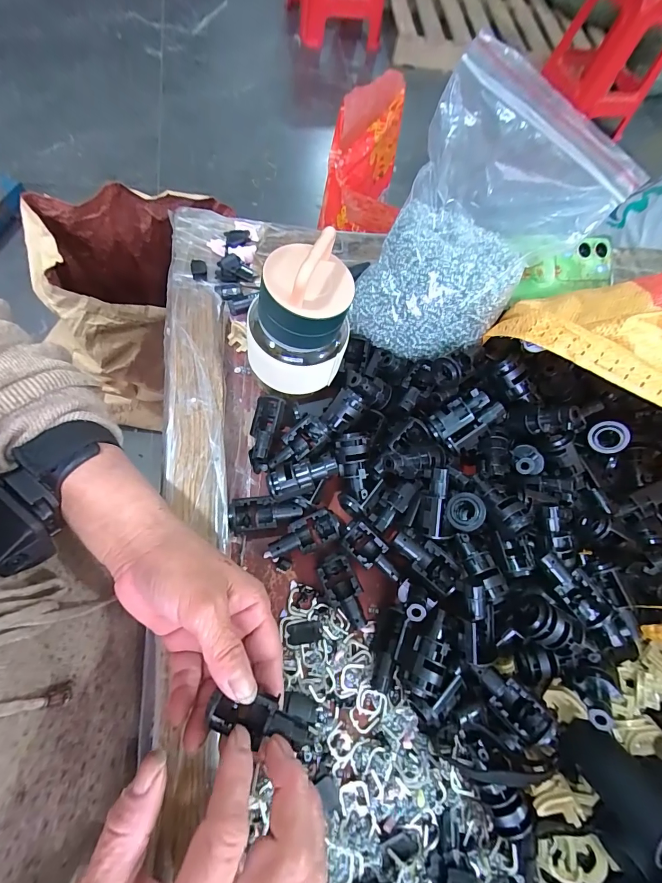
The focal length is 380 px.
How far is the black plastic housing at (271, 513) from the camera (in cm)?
28.7
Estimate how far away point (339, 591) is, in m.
0.27
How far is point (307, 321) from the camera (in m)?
0.23
